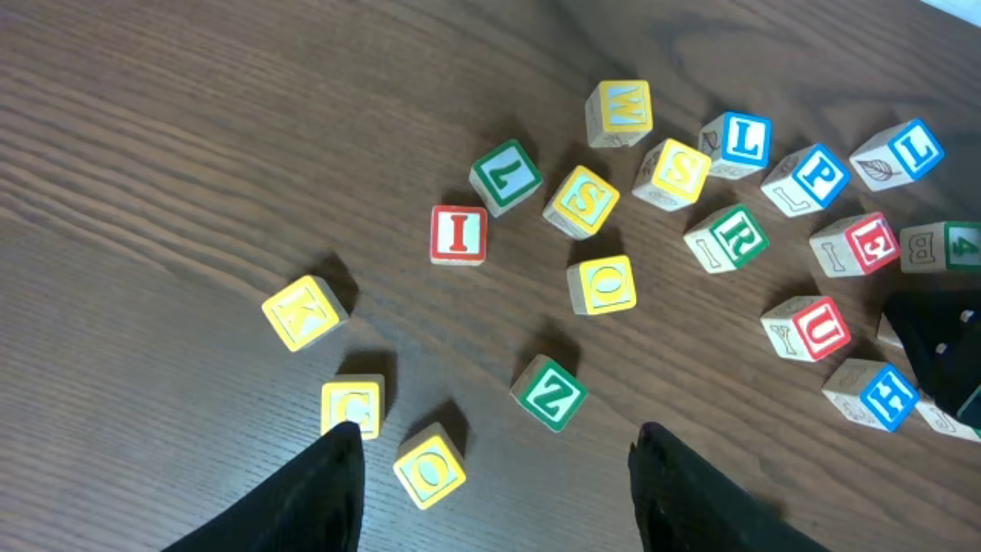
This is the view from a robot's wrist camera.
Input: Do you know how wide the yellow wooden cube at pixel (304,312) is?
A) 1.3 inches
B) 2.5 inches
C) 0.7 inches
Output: A
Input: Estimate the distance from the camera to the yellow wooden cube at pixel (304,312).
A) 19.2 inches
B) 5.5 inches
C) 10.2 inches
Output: C
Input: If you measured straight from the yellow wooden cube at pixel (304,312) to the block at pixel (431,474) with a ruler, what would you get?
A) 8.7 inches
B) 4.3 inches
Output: B
